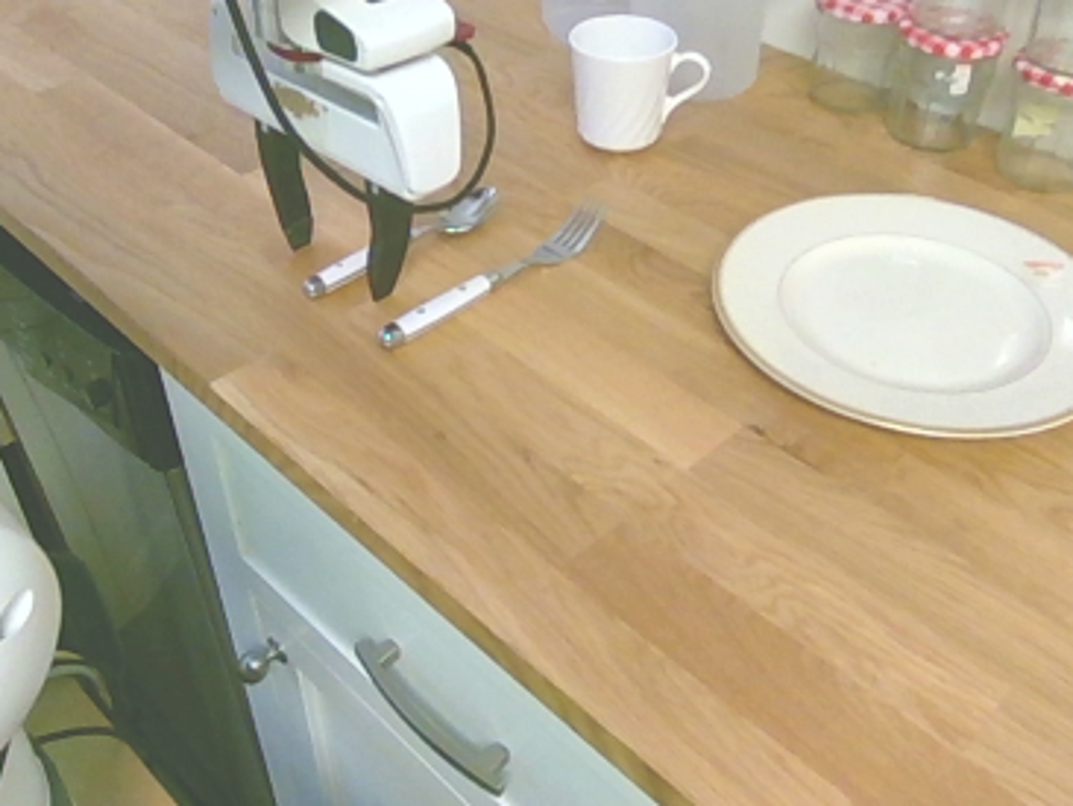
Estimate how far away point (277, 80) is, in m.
0.696
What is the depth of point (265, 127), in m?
0.743
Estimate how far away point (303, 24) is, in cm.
61.8
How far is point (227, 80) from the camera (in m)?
0.736
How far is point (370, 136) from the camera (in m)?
0.653
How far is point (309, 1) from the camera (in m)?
0.608
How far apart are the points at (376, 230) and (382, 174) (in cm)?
5.3
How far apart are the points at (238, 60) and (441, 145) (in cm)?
16.4
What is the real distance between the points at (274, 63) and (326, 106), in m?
0.053
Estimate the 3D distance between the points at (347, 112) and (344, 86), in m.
0.015
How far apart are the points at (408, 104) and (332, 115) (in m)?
0.072
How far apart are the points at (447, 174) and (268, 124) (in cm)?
15.3
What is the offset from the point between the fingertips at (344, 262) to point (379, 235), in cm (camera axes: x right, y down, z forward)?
3.4, -1.1, -6.5
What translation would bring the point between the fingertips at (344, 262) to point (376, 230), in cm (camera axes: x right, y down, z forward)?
3.2, -1.5, -6.5
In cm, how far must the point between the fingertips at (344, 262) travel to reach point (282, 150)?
8.3
